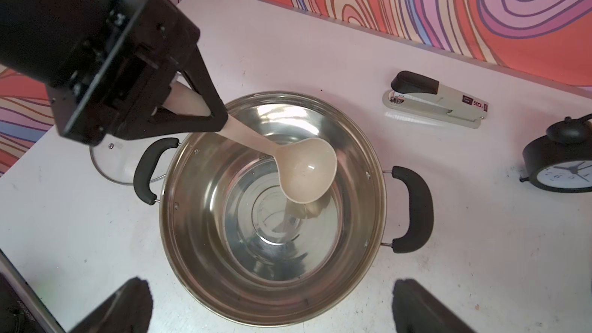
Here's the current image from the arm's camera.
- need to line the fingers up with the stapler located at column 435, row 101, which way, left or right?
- Right
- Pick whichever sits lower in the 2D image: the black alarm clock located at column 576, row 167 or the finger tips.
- The finger tips
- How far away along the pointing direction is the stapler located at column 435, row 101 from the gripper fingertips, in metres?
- 0.340 metres
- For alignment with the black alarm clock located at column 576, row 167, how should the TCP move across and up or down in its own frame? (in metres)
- Right by 0.373 metres; down by 0.071 metres
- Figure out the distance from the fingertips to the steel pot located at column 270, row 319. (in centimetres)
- 18.2 centimetres
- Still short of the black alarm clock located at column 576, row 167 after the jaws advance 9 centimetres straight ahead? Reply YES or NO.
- YES
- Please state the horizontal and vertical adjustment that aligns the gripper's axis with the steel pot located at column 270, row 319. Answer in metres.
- Left by 0.006 metres; down by 0.159 metres
